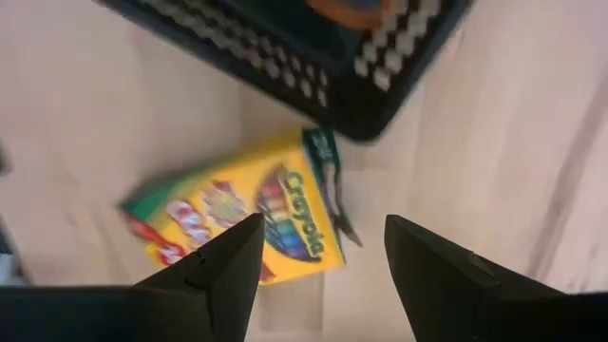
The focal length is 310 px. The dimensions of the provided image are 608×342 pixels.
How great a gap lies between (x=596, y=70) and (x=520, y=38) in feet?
0.140

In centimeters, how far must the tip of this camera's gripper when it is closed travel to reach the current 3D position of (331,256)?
5.8

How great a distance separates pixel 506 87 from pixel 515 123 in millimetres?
20

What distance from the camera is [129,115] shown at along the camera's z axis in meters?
0.158

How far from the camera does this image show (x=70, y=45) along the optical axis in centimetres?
14.4

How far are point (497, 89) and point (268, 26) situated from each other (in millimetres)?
115

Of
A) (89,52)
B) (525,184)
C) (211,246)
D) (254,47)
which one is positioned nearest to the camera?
(211,246)

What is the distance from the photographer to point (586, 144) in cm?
16.2

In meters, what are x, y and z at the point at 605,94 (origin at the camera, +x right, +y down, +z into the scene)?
(0.151, -0.039, 0.151)

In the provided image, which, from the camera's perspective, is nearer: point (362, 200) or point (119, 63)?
point (119, 63)

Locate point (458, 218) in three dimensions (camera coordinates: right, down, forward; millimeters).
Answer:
(93, 27, 182)

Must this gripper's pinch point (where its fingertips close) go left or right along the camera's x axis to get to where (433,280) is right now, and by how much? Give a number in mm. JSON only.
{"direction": "right", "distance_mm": 22}

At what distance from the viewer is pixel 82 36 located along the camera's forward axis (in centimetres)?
14.3

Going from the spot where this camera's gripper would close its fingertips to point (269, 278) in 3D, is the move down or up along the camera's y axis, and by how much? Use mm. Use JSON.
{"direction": "down", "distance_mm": 39}

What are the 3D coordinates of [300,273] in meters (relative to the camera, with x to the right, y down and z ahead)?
(0.000, 0.054, 0.166)

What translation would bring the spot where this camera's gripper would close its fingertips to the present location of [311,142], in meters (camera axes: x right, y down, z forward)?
(-0.005, -0.035, 0.052)

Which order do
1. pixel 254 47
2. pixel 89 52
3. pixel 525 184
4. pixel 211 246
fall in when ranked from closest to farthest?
1. pixel 211 246
2. pixel 254 47
3. pixel 89 52
4. pixel 525 184

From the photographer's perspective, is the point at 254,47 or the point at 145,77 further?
the point at 145,77

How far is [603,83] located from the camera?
0.149 meters

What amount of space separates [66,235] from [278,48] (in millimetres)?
174

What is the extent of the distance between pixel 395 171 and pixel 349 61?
0.065m

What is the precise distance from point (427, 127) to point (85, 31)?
0.171 metres

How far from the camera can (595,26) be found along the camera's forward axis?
0.139 metres

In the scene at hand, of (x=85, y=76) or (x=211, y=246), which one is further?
(x=85, y=76)

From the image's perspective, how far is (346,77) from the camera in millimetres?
138

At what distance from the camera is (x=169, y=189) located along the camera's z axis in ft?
0.475

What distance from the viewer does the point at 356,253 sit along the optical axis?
193 millimetres
